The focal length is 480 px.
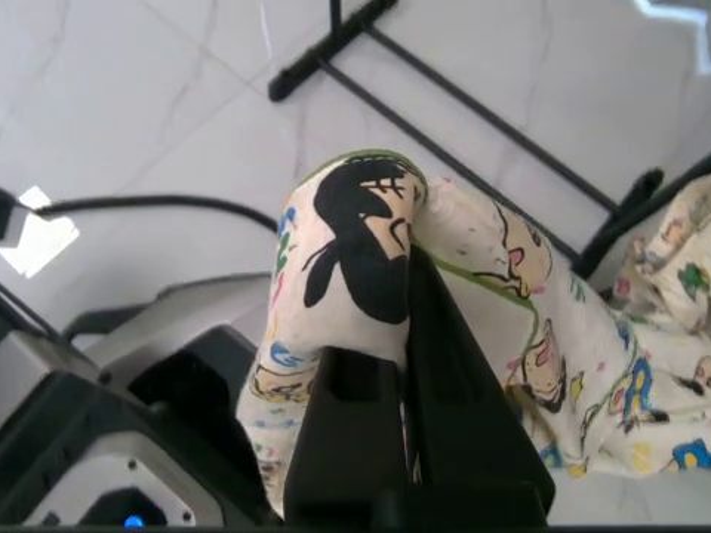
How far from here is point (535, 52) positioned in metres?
1.087

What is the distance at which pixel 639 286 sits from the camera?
0.474 m

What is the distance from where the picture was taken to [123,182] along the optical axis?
0.983 meters

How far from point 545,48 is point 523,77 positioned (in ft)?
0.333

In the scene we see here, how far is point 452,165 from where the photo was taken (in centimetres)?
98.6

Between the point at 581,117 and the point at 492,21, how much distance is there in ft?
1.013

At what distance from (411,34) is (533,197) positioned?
0.474 meters

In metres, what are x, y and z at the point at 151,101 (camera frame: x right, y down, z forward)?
(-0.452, -0.365, 1.041)

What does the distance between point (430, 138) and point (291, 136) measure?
0.963ft

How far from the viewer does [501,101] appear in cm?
104.6

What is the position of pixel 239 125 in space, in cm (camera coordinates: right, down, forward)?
(-25.3, -30.5, 102.3)

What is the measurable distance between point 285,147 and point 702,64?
95.4cm

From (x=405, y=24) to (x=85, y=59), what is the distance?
739 millimetres

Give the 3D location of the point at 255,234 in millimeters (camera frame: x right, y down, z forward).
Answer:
(-201, -64, 947)

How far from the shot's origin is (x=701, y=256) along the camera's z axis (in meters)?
0.433

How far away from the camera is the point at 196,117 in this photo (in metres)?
1.030

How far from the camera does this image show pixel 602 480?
0.808 meters

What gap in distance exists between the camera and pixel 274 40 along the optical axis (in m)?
1.088
